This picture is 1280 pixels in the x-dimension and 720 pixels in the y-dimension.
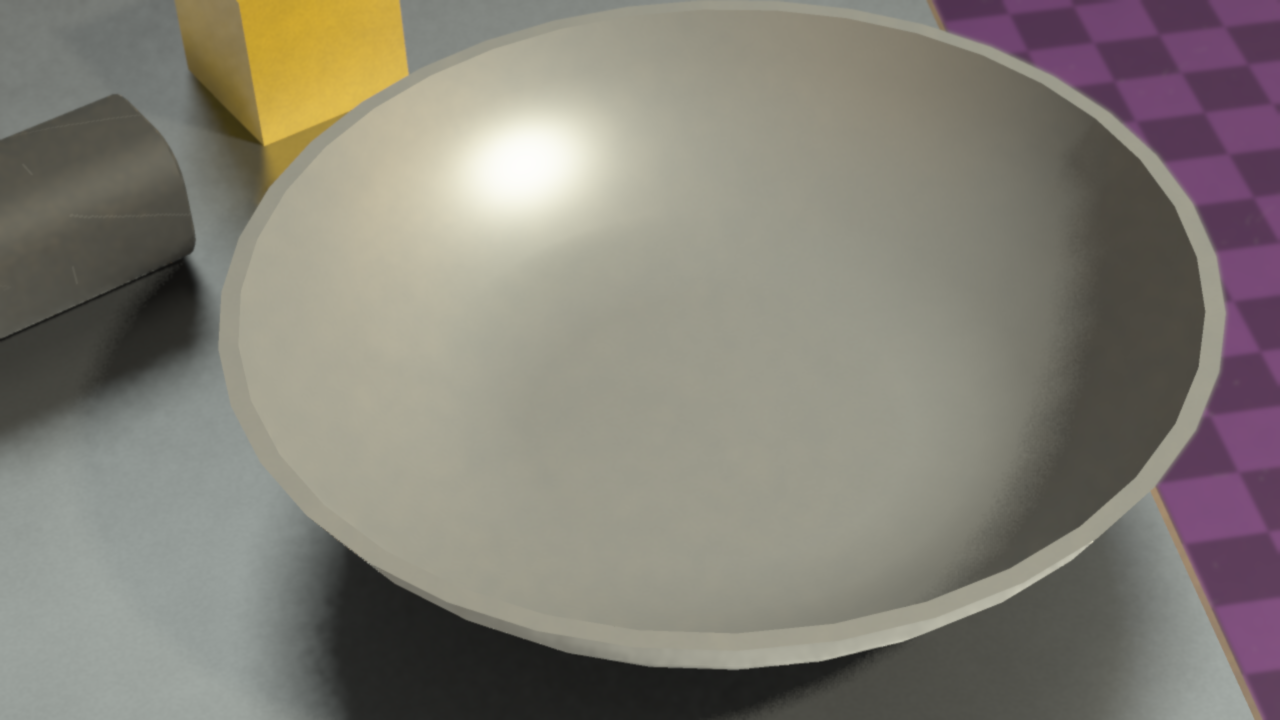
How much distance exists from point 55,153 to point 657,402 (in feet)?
0.371

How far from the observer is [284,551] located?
36.9cm

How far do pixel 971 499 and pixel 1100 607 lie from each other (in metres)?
0.026

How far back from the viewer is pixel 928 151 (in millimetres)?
409

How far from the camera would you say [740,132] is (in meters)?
0.419

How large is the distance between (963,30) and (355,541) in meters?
1.633

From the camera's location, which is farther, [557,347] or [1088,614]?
[557,347]

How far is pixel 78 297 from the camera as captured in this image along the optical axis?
41.0 centimetres

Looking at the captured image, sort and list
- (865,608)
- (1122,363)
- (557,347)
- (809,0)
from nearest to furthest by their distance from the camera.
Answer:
1. (865,608)
2. (1122,363)
3. (557,347)
4. (809,0)

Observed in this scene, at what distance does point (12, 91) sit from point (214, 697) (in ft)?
0.554

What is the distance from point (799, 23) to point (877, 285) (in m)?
0.049

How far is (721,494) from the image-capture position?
36.9cm

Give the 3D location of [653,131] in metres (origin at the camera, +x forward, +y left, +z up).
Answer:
(0.419, -0.002, 0.041)

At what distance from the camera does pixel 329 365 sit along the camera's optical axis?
37.5cm

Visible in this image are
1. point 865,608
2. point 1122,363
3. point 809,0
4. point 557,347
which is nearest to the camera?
point 865,608

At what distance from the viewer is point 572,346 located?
1.303 ft

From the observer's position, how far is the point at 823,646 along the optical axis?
308 mm

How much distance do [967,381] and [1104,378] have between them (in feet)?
0.088

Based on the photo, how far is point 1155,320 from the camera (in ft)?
1.197

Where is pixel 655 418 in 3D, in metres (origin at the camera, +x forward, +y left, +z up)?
(0.383, -0.003, -0.009)

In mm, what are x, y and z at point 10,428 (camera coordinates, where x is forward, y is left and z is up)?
(393, 105, -11)
